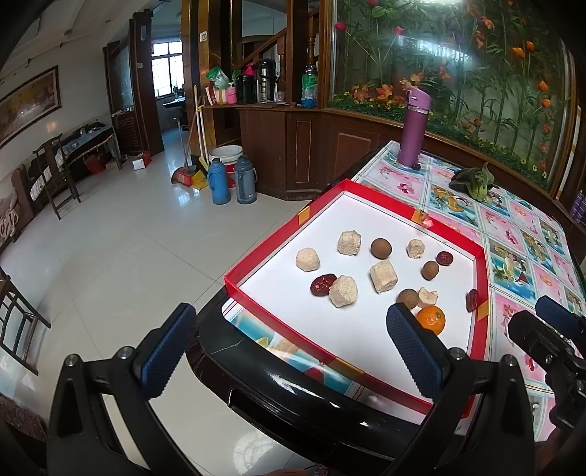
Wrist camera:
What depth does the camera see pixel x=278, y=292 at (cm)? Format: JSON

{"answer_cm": 22.2}

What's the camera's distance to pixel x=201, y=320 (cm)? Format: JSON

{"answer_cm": 20.6}

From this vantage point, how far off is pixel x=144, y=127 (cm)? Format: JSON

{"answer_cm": 247.2}

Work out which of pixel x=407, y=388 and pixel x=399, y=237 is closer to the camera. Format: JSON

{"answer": "pixel x=407, y=388"}

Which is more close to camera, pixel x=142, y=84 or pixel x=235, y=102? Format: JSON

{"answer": "pixel x=235, y=102"}

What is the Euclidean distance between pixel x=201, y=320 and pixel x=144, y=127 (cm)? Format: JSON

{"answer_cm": 353.1}

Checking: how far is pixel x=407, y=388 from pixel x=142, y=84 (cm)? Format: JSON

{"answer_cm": 376.1}

